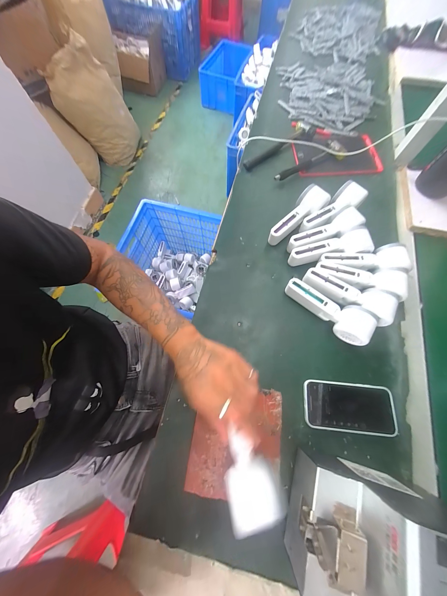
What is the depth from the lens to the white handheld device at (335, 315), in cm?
37.6
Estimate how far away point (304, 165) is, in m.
0.510
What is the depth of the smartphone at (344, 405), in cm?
34.0
